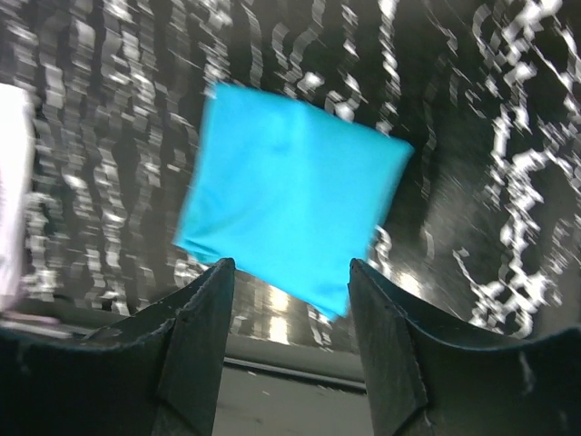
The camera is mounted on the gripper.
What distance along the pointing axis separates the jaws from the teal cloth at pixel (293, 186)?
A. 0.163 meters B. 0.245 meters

A

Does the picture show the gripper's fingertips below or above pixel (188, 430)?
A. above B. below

A

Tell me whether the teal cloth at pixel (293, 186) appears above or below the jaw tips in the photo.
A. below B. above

B

